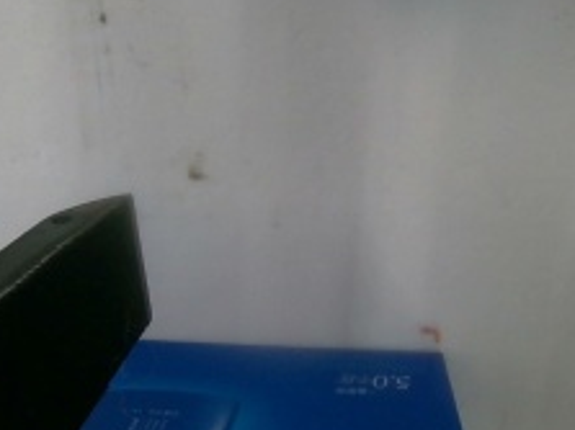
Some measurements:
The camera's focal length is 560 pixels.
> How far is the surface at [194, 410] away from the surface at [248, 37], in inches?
6.1 in
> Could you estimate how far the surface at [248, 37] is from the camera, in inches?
9.4 in
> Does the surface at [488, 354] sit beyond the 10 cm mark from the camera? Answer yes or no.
yes
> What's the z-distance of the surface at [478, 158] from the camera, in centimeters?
24.2 cm
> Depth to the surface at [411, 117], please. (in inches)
9.5 in
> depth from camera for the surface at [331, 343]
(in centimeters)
27.8 cm
